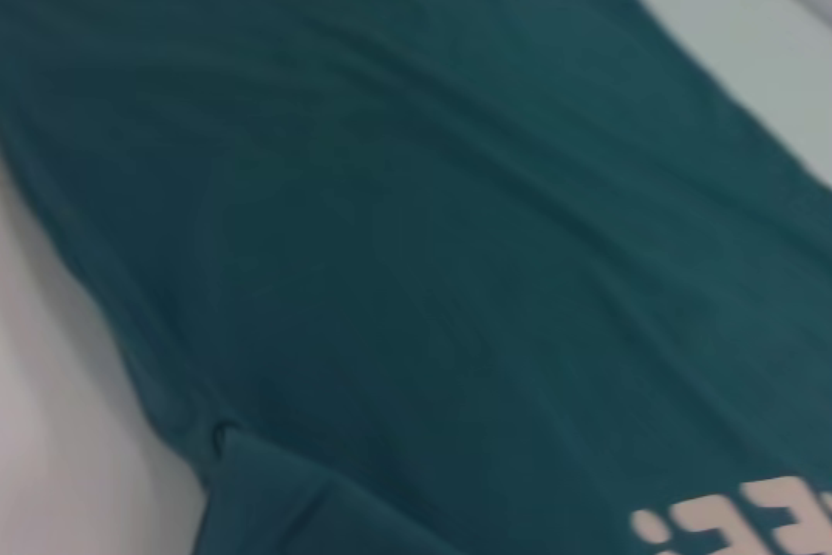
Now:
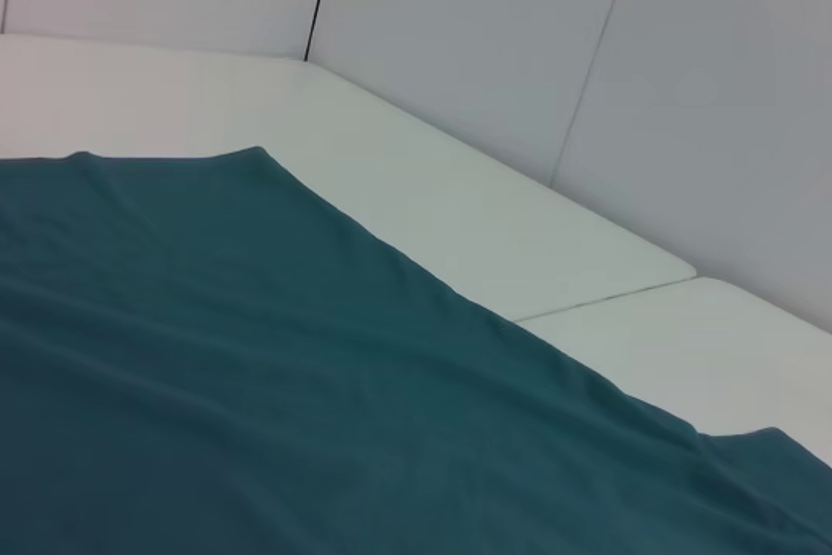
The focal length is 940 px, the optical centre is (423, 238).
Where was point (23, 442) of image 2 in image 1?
[440, 201]
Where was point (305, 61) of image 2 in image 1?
out of view
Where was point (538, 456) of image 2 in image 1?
out of view
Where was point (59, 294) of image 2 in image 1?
[462, 84]
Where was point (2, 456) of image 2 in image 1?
[424, 207]
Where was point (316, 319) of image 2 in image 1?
[674, 163]
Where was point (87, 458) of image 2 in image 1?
[487, 227]
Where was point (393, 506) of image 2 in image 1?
[739, 345]
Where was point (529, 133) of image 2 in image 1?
out of view
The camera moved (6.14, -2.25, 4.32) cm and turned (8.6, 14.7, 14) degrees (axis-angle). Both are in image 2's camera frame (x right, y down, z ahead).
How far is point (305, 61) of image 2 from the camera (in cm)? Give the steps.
In image 1: out of view, so can't triangulate
Depth: about 118.8 cm
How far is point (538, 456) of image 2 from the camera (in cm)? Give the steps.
In image 1: out of view, so can't triangulate
Depth: about 48.1 cm
